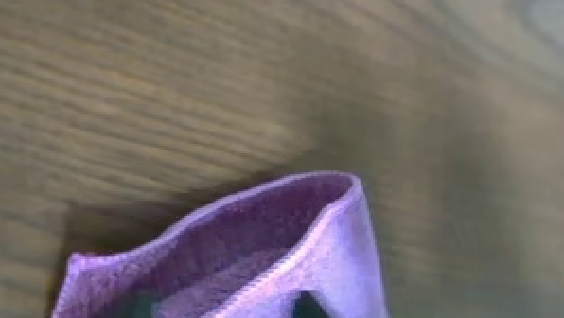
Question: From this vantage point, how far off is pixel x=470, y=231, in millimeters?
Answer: 361 millimeters or so.

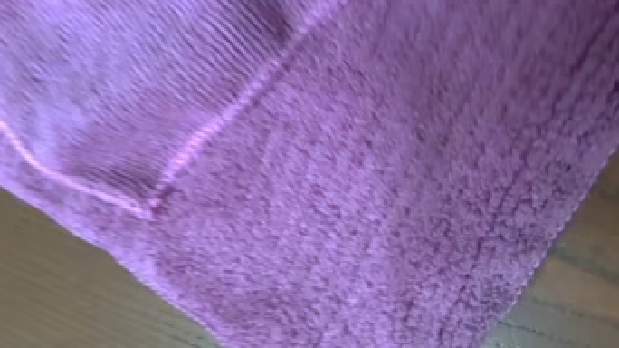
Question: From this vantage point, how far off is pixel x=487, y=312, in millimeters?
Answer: 153 millimeters or so.

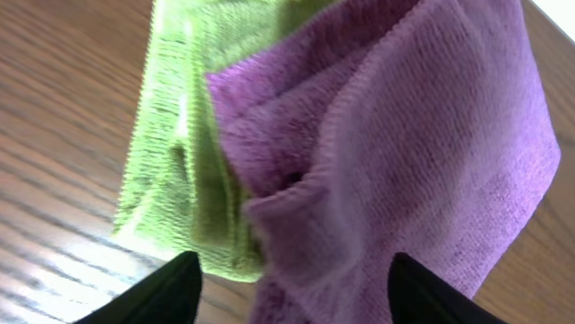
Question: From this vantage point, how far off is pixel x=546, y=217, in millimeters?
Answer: 237 millimeters or so.

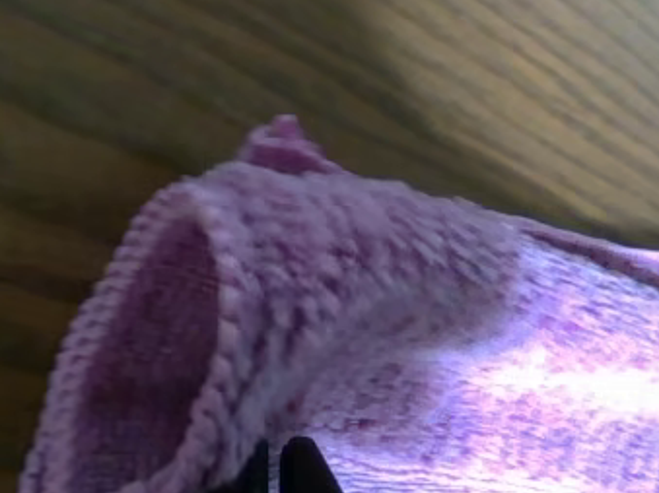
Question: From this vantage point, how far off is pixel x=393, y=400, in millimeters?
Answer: 113 millimeters or so.

